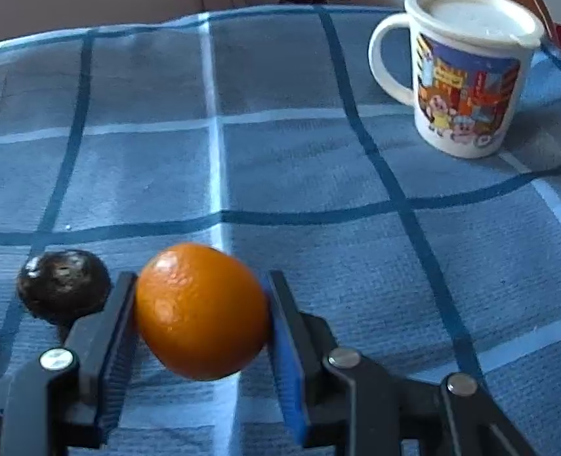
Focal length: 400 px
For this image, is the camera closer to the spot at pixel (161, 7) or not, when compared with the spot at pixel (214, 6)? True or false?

True

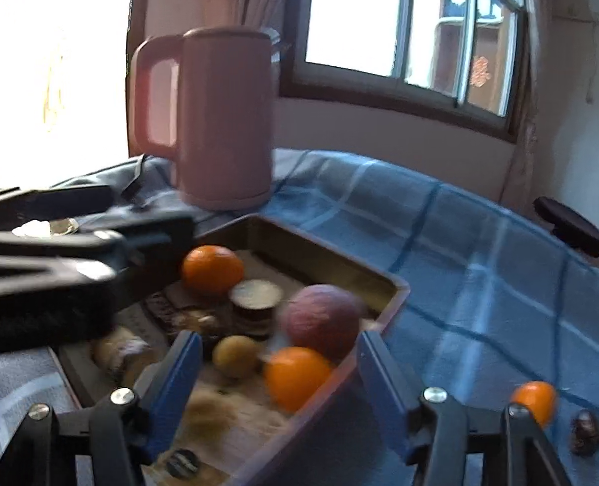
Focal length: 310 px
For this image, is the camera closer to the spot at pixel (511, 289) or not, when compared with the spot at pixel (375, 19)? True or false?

True

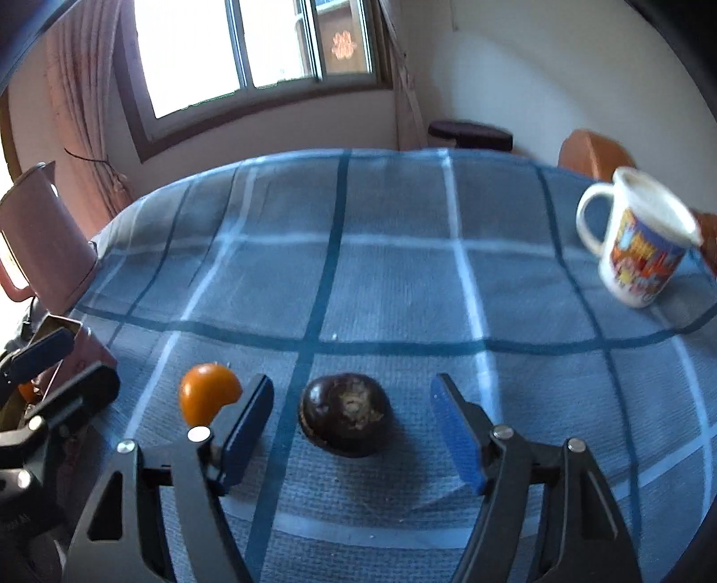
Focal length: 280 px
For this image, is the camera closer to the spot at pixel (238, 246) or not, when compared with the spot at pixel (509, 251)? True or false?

False

